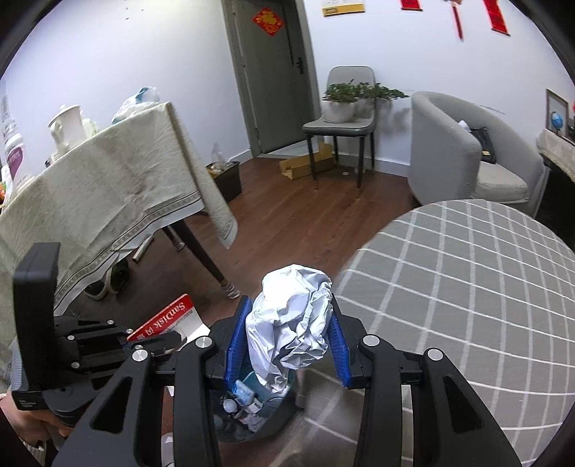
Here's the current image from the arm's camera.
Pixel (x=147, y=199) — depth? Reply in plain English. 17.0 inches from the camera.
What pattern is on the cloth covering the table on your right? A grey and white check
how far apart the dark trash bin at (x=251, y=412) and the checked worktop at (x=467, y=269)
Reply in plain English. Around 24.5 inches, point to point.
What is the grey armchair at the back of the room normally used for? It is normally used for sitting on.
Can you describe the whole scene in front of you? I'm looking into a room with a brown floor, pale walls and a grey door, with cloth-covered tables on the left and right. My black gripper is in the foreground with a crumpled white ball between its jaws, above a dark container on the floor. Further back there are a chair with a potted plant on it, a grey armchair and a cardboard box.
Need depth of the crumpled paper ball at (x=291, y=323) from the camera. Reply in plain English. Close to 3.3 inches.
